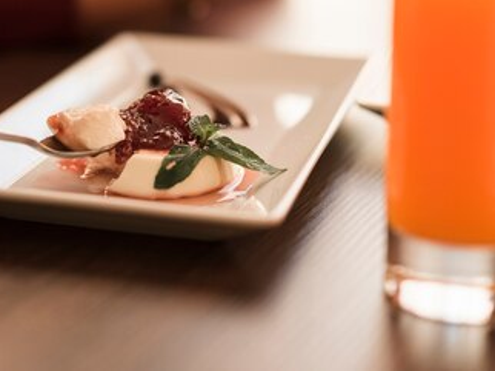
Operator: Work out how far the dessert on plate at [156, 147] is from the camera's viewpoint.
Robot: Roughly 0.695 meters.
Operator: Longest side of the dessert on plate at [156, 147] — how long?
Robot: It's about 0.087 meters long.
